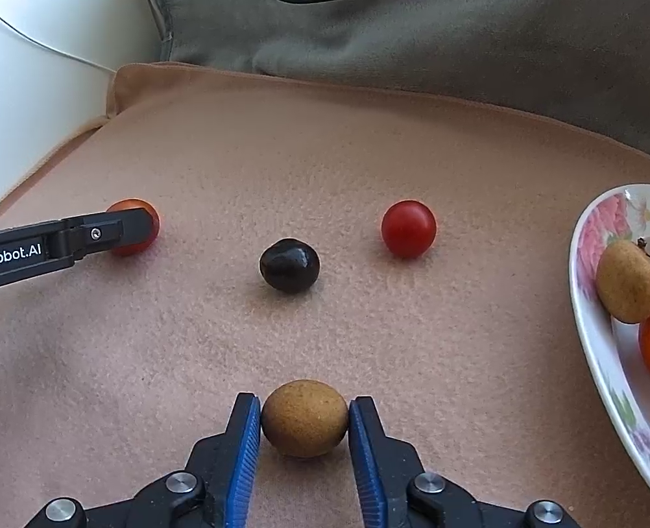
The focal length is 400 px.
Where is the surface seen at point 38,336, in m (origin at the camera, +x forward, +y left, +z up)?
(0.165, 0.147, -0.033)

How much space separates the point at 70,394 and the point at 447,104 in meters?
0.297

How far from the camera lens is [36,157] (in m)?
0.317

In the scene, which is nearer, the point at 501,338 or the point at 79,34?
the point at 501,338

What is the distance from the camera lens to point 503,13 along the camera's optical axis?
0.194 metres

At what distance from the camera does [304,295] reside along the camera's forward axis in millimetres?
173

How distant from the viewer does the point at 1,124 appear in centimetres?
27.0

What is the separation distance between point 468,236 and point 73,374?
0.648ft

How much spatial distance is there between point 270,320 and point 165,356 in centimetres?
4.8

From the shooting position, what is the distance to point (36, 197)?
28.8cm

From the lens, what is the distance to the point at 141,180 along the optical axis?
0.870 feet

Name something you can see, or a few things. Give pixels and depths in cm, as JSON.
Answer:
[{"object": "dark plum", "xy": [290, 264], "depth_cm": 16.6}, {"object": "small red tomato", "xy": [407, 229], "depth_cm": 17.3}, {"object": "floral plate", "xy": [615, 364], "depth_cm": 11.0}, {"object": "small brown fruit", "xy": [305, 427], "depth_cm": 10.8}]

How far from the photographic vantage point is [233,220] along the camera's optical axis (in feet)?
0.704

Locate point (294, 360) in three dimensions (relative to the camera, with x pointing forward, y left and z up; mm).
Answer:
(151, 12, -37)

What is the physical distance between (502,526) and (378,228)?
151 mm

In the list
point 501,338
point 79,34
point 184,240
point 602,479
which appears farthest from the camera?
point 79,34

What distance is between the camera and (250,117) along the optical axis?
300 mm

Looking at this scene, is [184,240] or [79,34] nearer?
[184,240]
